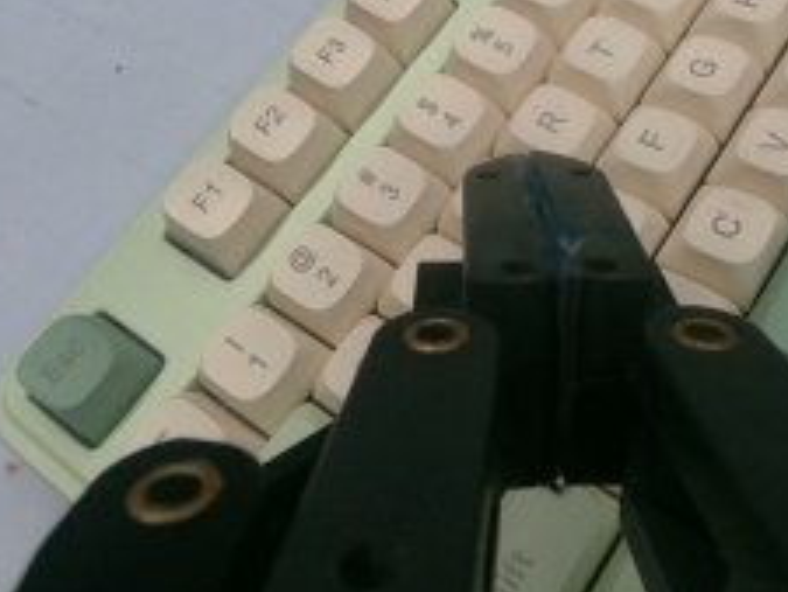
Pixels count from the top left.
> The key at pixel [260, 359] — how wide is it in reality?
Best guess: 1.8 cm.
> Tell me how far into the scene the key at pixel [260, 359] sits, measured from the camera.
Estimated at 12.8 cm.
